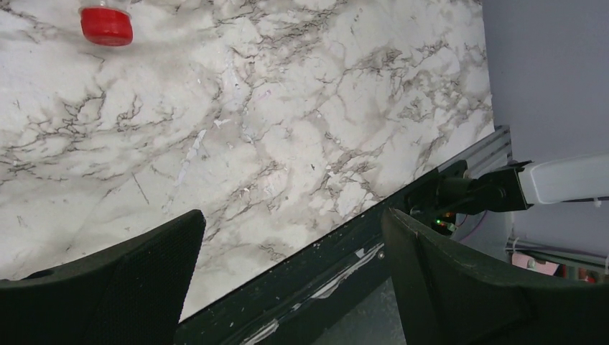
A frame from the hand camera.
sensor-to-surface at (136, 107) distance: 273 millimetres
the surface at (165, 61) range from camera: 286 millimetres
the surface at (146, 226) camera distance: 284 millimetres
